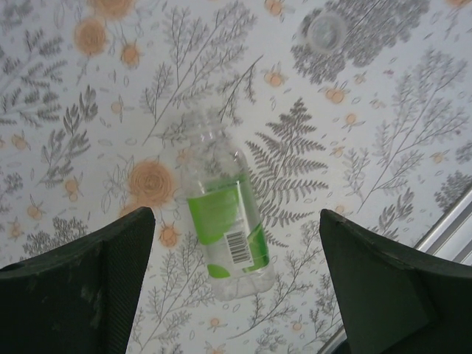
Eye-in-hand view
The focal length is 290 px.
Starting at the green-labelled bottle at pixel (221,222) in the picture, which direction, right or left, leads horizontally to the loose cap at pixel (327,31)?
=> right
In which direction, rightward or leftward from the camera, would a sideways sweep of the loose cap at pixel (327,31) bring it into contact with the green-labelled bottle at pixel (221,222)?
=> leftward
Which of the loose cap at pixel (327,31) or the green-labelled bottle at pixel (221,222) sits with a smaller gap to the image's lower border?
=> the green-labelled bottle
